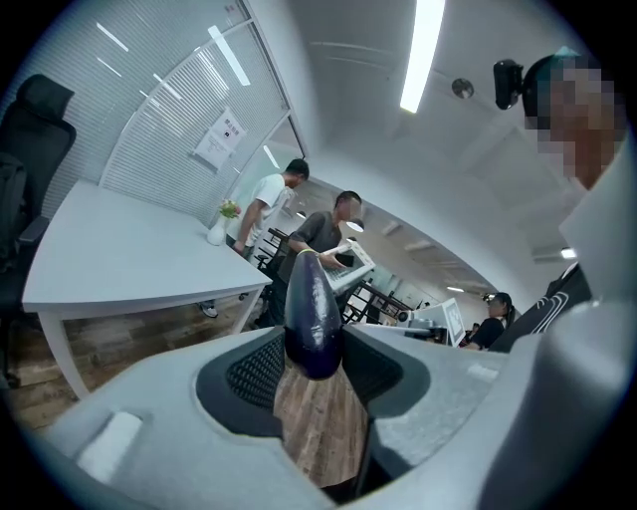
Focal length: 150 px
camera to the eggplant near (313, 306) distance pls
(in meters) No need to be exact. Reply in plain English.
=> Maybe 0.1 metres.
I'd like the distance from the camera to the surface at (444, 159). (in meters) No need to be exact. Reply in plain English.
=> The surface at (444, 159) sits about 2.2 metres away.
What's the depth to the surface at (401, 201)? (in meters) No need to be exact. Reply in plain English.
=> Somewhere near 2.2 metres.
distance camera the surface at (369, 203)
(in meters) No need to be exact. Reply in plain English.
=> Its depth is about 2.3 metres.
